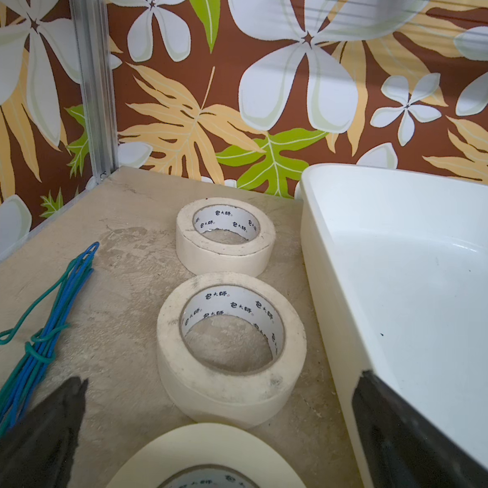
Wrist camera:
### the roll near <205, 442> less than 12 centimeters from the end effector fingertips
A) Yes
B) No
A)

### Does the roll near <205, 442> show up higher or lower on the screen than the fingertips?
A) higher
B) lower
B)

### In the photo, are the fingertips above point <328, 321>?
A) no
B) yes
A)

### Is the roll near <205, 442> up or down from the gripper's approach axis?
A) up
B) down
B)

